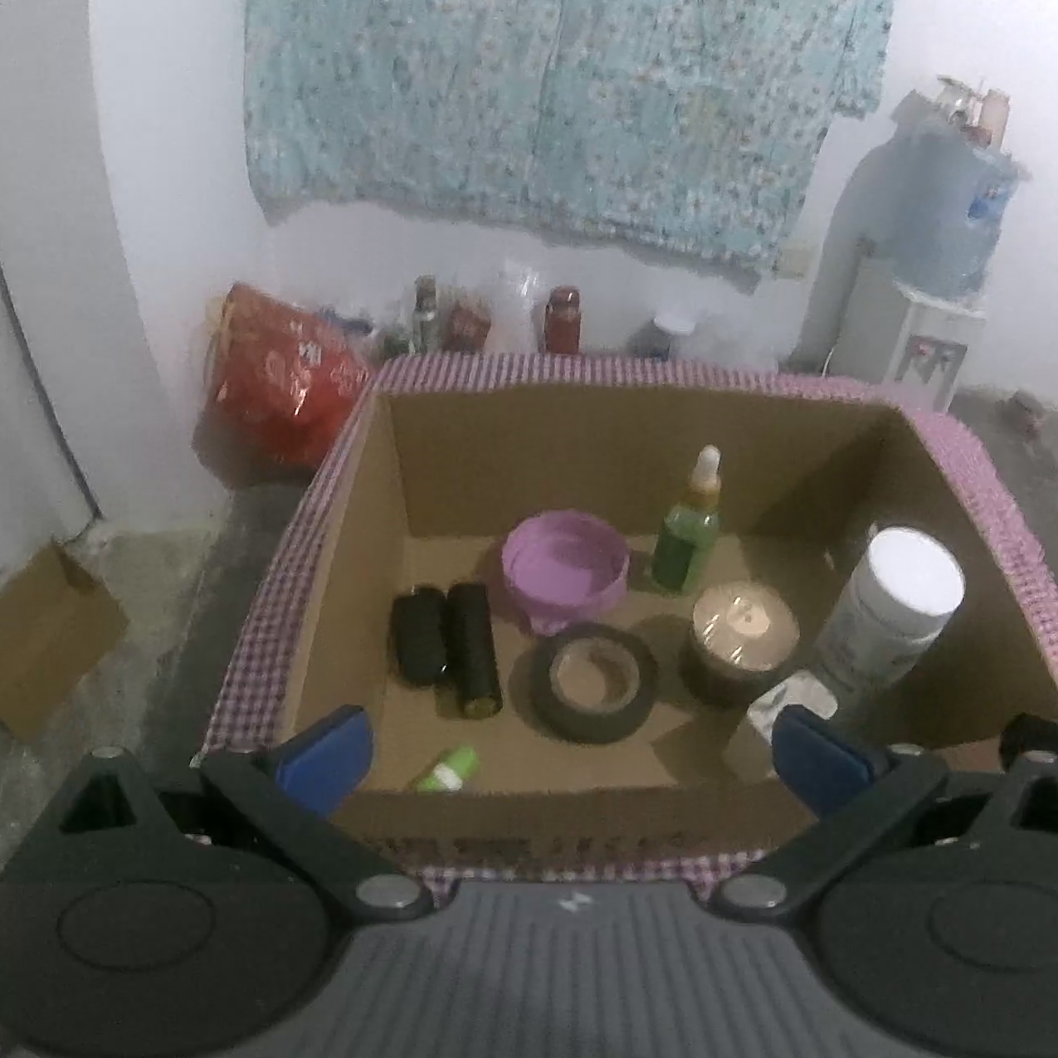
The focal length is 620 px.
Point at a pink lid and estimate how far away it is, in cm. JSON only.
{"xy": [564, 559], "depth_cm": 38.2}
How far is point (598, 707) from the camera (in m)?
0.30
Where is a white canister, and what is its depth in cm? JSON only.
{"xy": [905, 586], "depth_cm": 23.7}
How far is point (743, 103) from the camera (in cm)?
104.1
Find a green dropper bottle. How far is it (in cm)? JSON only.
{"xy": [689, 533], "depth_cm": 34.2}
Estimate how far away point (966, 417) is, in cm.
151.6
